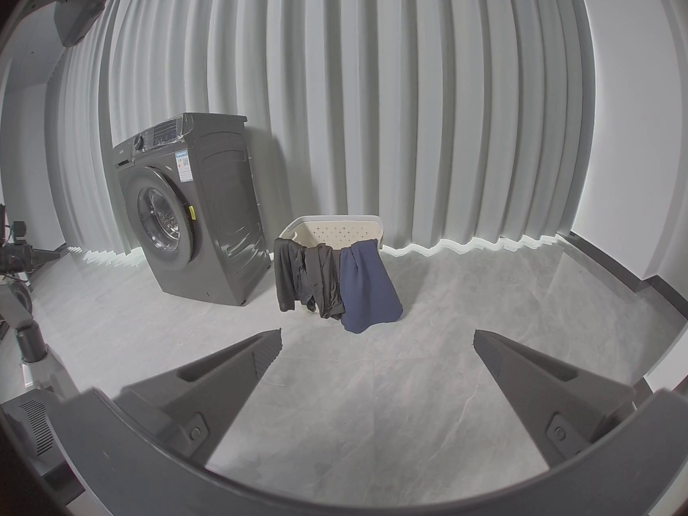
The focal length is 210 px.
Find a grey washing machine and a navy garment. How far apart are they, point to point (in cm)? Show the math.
Grey washing machine: at (185, 176), depth ≈ 57.2 cm
Navy garment: at (368, 295), depth ≈ 70.2 cm
Offset in the image plane ≈ 77.8 cm
Depth offset = 70.2 - 57.2 = 13.0 cm
Total distance = √(offset in the image plane² + depth offset²) = √(77.8² + 13.0²) = 78.9 cm
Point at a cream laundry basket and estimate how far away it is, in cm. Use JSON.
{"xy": [339, 231], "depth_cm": 92.4}
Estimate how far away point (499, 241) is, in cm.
130.9
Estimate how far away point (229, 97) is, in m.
0.91
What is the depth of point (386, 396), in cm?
51.2
